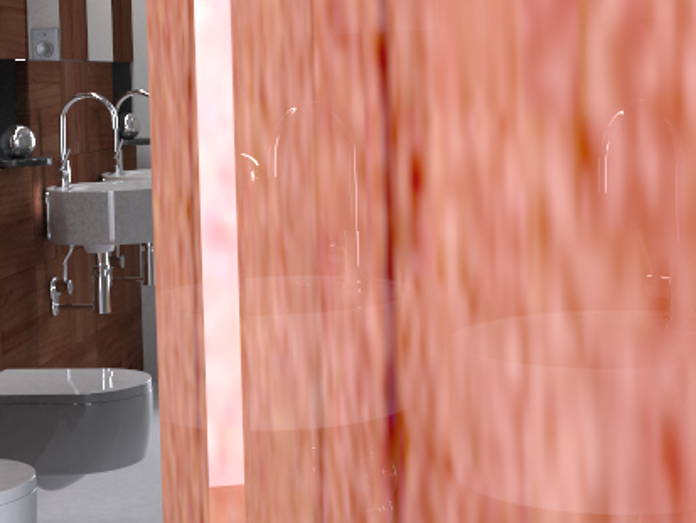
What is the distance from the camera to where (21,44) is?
333 cm

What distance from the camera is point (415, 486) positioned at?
342mm

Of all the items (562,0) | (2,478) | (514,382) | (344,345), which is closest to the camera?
(562,0)

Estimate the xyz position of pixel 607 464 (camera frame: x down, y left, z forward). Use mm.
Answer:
(34, -44, 252)

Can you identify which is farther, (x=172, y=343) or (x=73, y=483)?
(x=73, y=483)

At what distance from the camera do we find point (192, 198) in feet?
1.72

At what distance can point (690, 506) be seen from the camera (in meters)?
0.23

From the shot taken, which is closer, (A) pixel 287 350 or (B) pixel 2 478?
(A) pixel 287 350

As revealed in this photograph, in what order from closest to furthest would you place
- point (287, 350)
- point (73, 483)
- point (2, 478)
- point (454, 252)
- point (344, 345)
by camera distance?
1. point (454, 252)
2. point (344, 345)
3. point (287, 350)
4. point (2, 478)
5. point (73, 483)

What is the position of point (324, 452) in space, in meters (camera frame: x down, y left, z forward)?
(0.05, 0.01, 0.41)

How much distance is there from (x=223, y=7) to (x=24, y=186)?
9.70ft

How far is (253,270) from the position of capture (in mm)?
468

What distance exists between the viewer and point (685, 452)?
23cm

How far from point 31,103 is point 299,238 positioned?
9.94ft

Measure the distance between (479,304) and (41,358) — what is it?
3.21m

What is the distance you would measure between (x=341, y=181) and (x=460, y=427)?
90 millimetres

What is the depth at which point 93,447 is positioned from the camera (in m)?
3.43

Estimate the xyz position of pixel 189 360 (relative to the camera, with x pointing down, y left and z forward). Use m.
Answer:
(0.04, 0.06, 0.54)

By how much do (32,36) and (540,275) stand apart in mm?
3182

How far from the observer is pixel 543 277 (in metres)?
0.27

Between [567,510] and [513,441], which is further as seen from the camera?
[513,441]

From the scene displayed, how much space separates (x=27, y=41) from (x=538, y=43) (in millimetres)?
3184

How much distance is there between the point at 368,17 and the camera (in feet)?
1.15
